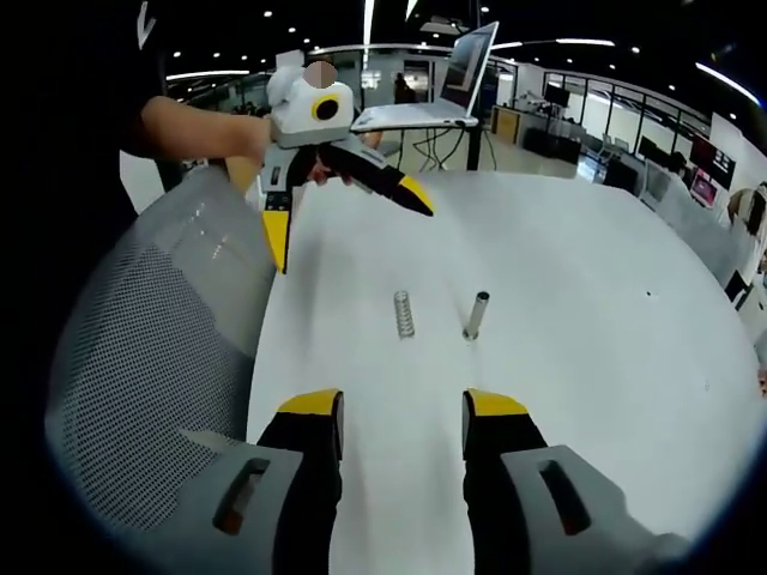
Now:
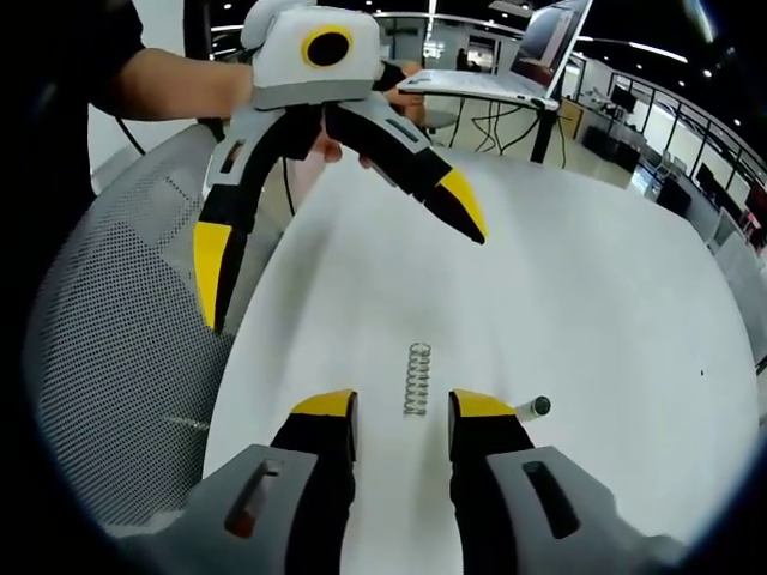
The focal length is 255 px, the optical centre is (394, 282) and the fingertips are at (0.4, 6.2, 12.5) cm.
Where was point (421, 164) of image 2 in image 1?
[386, 174]
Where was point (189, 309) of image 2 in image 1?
[208, 326]
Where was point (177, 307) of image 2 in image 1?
[198, 324]
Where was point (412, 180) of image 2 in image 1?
[382, 185]
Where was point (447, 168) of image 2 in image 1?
[402, 174]
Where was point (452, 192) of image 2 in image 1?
[408, 188]
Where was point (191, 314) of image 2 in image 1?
[209, 330]
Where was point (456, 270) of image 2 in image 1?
[423, 257]
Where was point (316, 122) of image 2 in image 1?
[314, 157]
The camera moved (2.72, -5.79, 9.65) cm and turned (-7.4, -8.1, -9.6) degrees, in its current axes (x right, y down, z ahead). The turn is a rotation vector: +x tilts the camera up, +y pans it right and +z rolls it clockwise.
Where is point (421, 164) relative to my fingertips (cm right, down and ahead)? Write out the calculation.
Same point in image 1: (386, 174)
Lens distortion: too large to triangulate
Depth by eye ≈ 13.2 cm
Right of the camera ≈ 1.5 cm
Down from the camera ≈ -6.7 cm
Offset = (right, down, depth) − fingertips = (1.5, -6.7, 13.2) − (0.4, 6.2, 12.5) = (1.1, -12.9, 0.7) cm
Between the fingers? no
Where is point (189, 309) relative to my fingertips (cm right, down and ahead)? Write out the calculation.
Same point in image 1: (208, 326)
Lens distortion: too large to triangulate
Depth by eye ≈ 17.4 cm
Right of the camera ≈ -18.5 cm
Down from the camera ≈ 2.4 cm
Offset = (right, down, depth) − fingertips = (-18.5, 2.4, 17.4) − (0.4, 6.2, 12.5) = (-18.9, -3.8, 4.9) cm
Between the fingers? no
